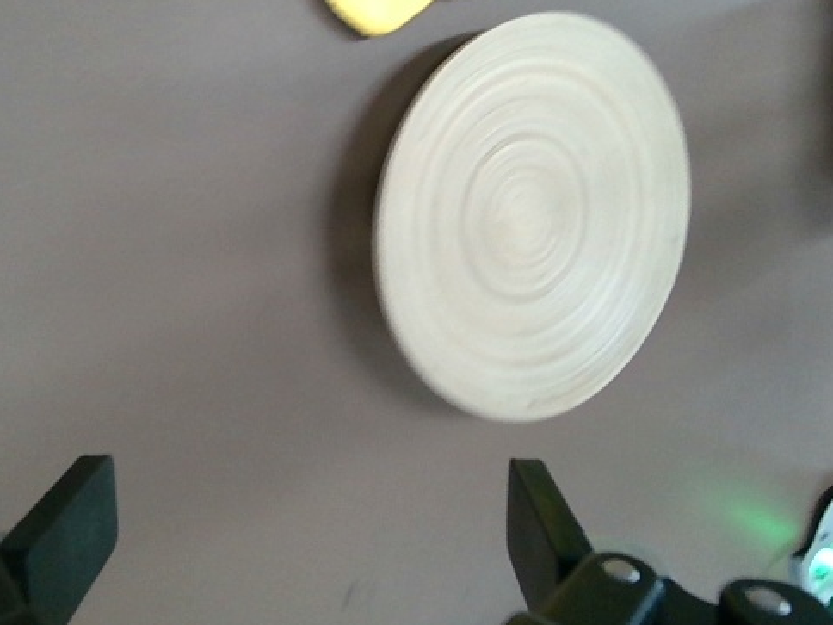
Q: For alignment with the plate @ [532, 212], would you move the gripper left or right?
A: right
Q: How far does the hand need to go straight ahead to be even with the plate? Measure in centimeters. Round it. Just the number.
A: 35
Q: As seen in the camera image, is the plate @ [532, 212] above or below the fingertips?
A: above
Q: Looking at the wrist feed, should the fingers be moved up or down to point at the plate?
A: up
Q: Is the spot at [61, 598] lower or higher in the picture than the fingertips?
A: lower
